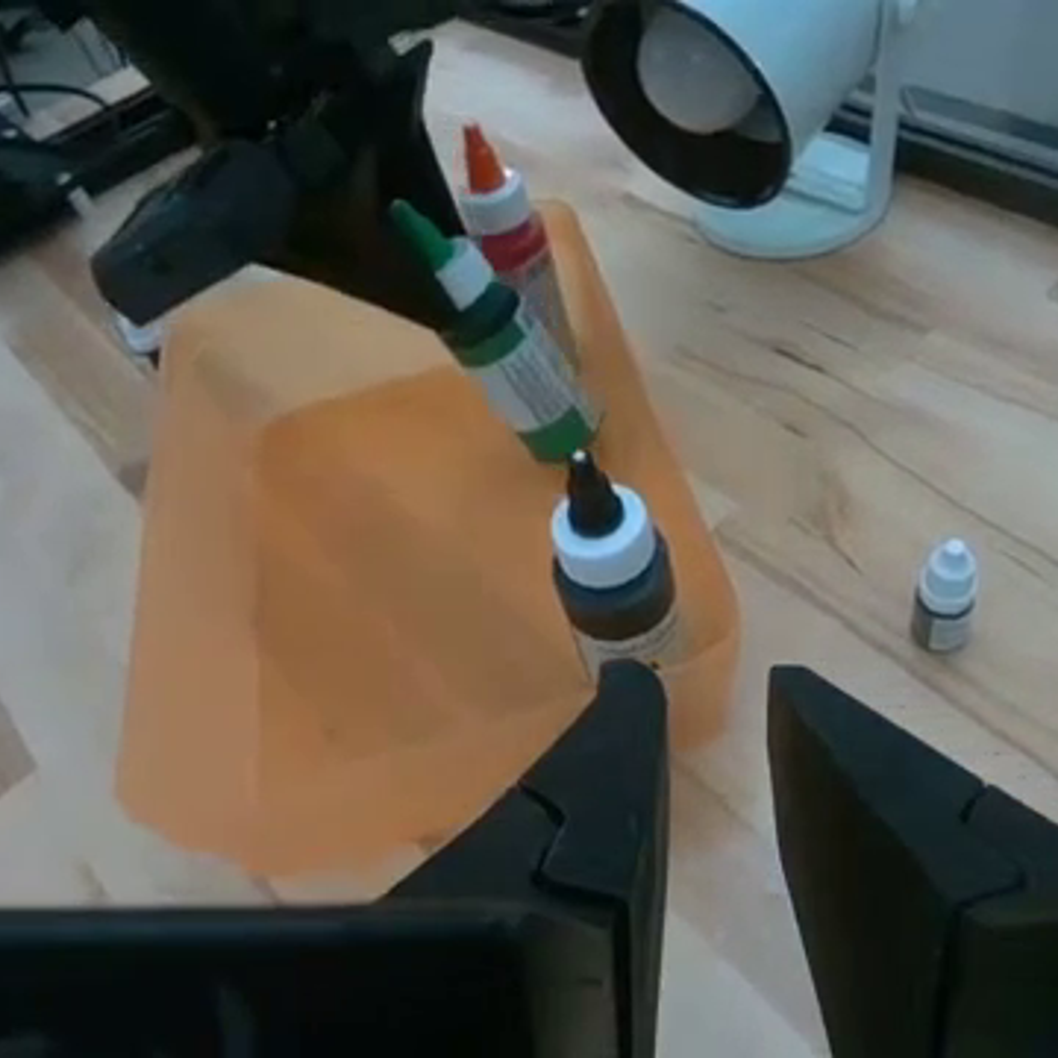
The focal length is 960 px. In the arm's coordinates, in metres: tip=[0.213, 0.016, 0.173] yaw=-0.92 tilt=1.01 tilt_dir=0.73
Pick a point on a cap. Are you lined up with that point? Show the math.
Cap: at (947, 586)
Where the gripper would land if it went straight down: (763, 1034)
Gap right in the picture: about 0.070 m
Gap up in the picture: about 0.124 m
Picture right, in the arm's axes = (cos(yaw), sin(yaw)) = (cos(-0.92), sin(-0.92)) = (0.606, -0.796)
Picture up, in the arm's axes = (-sin(yaw), cos(yaw)) = (0.796, 0.606)
Move = gap right * picture right + gap up * picture up = 0.070 * (0.606, -0.796) + 0.124 * (0.796, 0.606) = (0.141, 0.019) m
Target = tip + move = (0.213, 0.016) + (0.141, 0.019) = (0.354, 0.035) m
Length of the move = sqrt(0.141^2 + 0.019^2) = 0.142 m
Lined up (within 0.02 m)? 0.142 >= 0.02, so no
